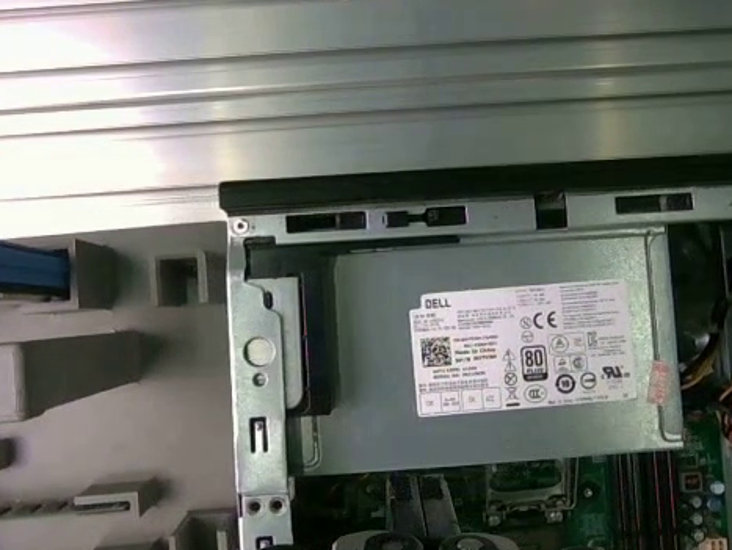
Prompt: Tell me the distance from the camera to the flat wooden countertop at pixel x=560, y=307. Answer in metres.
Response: I can't answer that: there isn't a flat wooden countertop in the photo.

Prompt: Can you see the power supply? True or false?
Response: true

